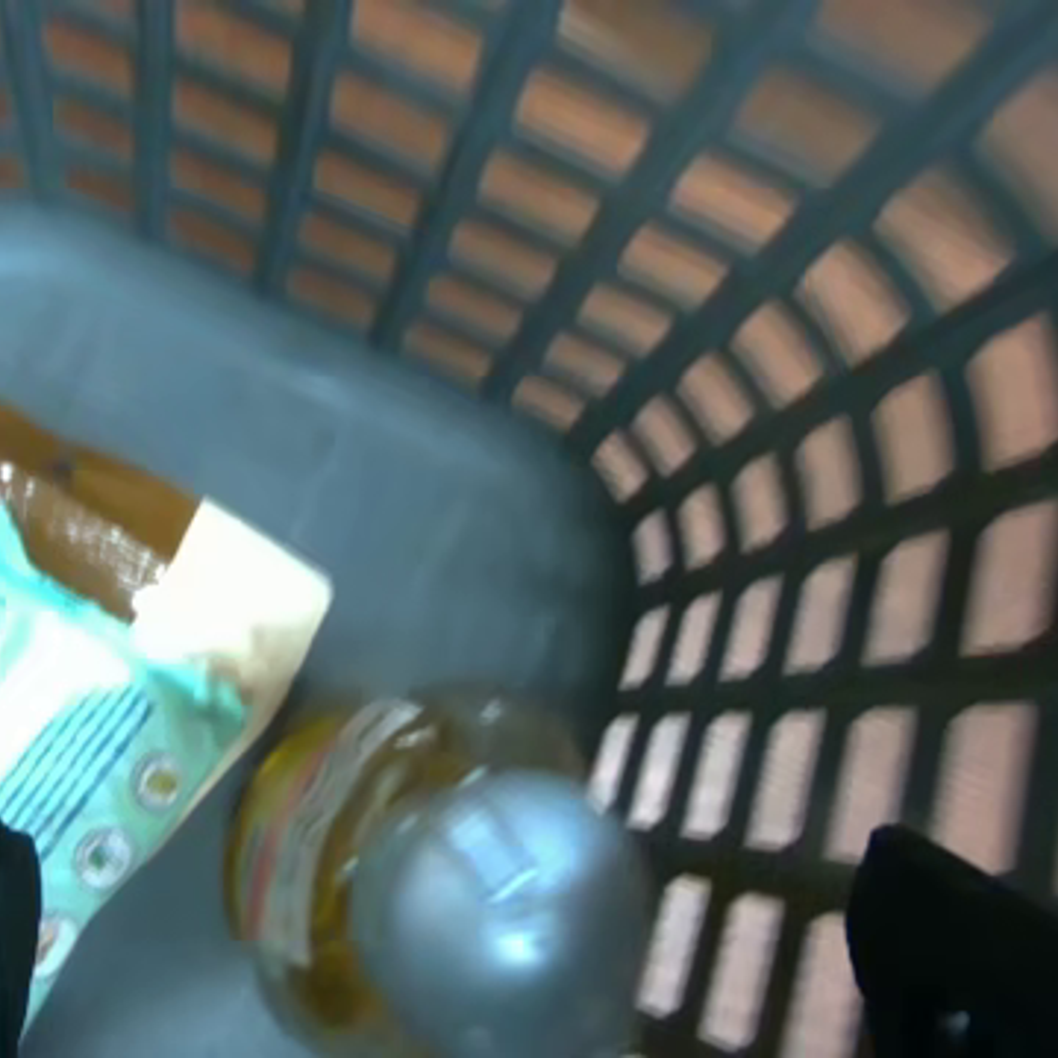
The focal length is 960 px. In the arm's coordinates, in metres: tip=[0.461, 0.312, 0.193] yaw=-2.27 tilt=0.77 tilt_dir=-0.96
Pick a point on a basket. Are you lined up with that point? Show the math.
Basket: at (759, 342)
Going straight down, the gripper lands at: (415, 866)
Error right in the image ≈ 0.094 m
Error up in the image ≈ 0.105 m
Image right, in the arm's axes = (cos(yaw), sin(yaw)) = (cos(-2.27), sin(-2.27)) = (-0.644, -0.765)
Image up, in the arm's axes = (-sin(yaw), cos(yaw)) = (0.765, -0.644)
Move = error right × image right + error up × image up = 0.094 × (-0.644, -0.765) + 0.105 × (0.765, -0.644) = (0.020, -0.140) m
New position = tip + move = (0.461, 0.312) + (0.020, -0.140) = (0.481, 0.172) m
Length of the move = √(0.020² + (-0.140)²) = 0.141 m
Lined up (within 0.02 m)? 0.141 ≥ 0.02, so no
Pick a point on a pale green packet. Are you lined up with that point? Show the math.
Pale green packet: at (1, 709)
Going straight down, the gripper lands at: (415, 866)
Error right in the image ≈ -0.062 m
Error up in the image ≈ 0.025 m
Image right, in the arm's axes = (cos(yaw), sin(yaw)) = (cos(-2.27), sin(-2.27)) = (-0.644, -0.765)
Image up, in the arm's axes = (-sin(yaw), cos(yaw)) = (0.765, -0.644)
Move = error right × image right + error up × image up = -0.062 × (-0.644, -0.765) + 0.025 × (0.765, -0.644) = (0.059, 0.031) m
New position = tip + move = (0.461, 0.312) + (0.059, 0.031) = (0.520, 0.343) m
Length of the move = √(0.059² + 0.031²) = 0.067 m
Lined up (within 0.02 m)? 0.067 ≥ 0.02, so no
